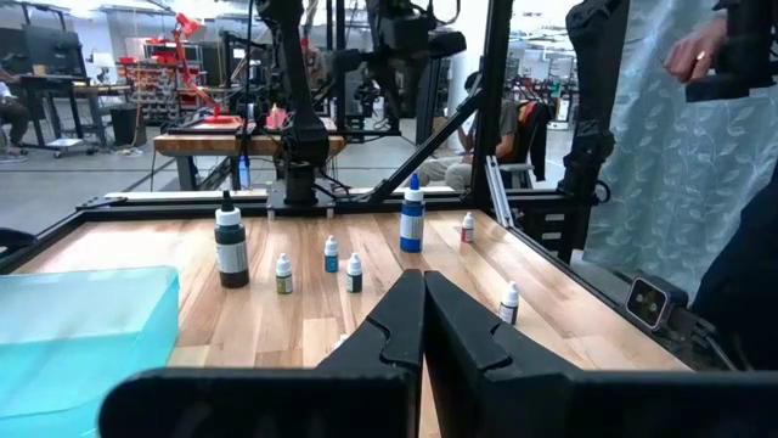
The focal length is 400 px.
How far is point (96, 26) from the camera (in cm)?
379.6
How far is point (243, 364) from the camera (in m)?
0.363
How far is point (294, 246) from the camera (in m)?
0.618
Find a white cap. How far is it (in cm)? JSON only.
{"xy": [355, 263], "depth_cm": 49.2}
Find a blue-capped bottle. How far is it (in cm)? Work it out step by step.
Location: (411, 213)
Endpoints: (410, 251), (415, 173)
Size in pixels = √((415 - 410)² + (251 - 173)²) = 78 px
True size ≈ 12.0 cm
Distance = focal length × true size / size in pixels = 400 × 12.0 / 78 = 61.5 cm
